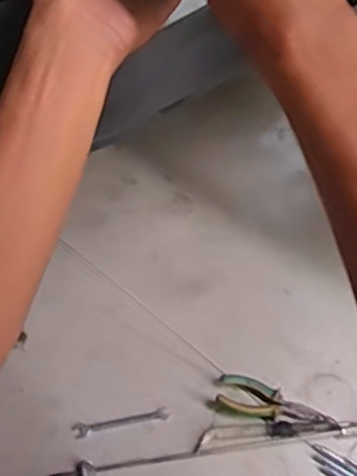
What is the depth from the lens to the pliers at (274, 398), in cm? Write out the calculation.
Edge pixels: (219, 394), (335, 423)
Real size parallel to the image plane: about 16.2 cm
Size in the image = sqrt((335 - 219)^2 + (423 - 394)^2) = 120 px
Focal length: about 660 px
Depth = focal length * real size / size in the image = 660 * 16.2 / 120 = 89.1 cm
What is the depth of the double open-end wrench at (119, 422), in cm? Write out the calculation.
Edge pixels: (73, 431), (168, 413)
Real size parallel to the image plane: about 13.3 cm
Size in the image = sqrt((168 - 73)^2 + (431 - 413)^2) = 97 px
Depth = focal length * real size / size in the image = 660 * 13.3 / 97 = 90.5 cm
